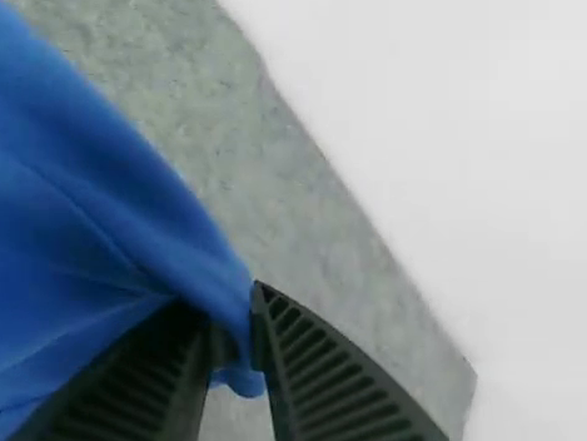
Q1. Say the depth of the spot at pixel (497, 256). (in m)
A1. 0.479 m.

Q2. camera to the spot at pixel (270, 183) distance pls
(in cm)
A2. 38.0 cm.

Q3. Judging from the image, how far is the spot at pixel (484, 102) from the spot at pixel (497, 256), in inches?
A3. 5.9 in.

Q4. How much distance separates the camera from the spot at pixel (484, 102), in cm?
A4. 38.5 cm.

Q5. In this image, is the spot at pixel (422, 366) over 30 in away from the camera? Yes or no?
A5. No.

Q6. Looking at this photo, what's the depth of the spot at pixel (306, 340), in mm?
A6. 110 mm.

